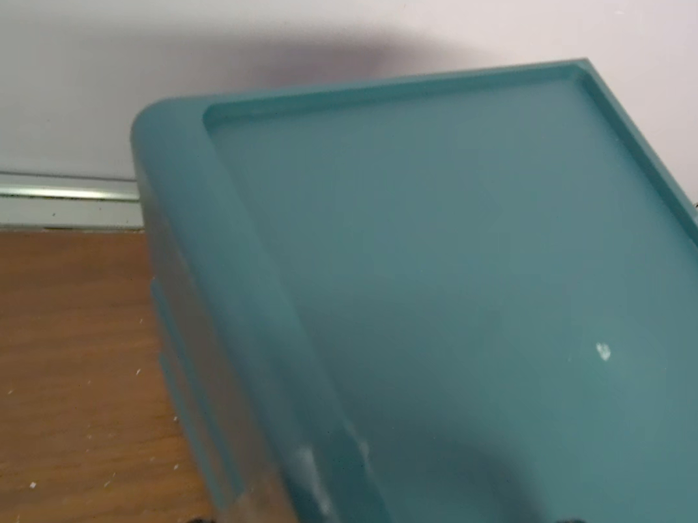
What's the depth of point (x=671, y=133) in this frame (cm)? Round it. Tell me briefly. Around 40 centimetres.
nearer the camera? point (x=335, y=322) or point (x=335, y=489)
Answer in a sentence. Point (x=335, y=489) is nearer the lens.
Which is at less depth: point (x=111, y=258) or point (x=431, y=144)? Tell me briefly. Point (x=431, y=144).
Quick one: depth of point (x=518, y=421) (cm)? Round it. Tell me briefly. Roughly 10 centimetres from the viewpoint.
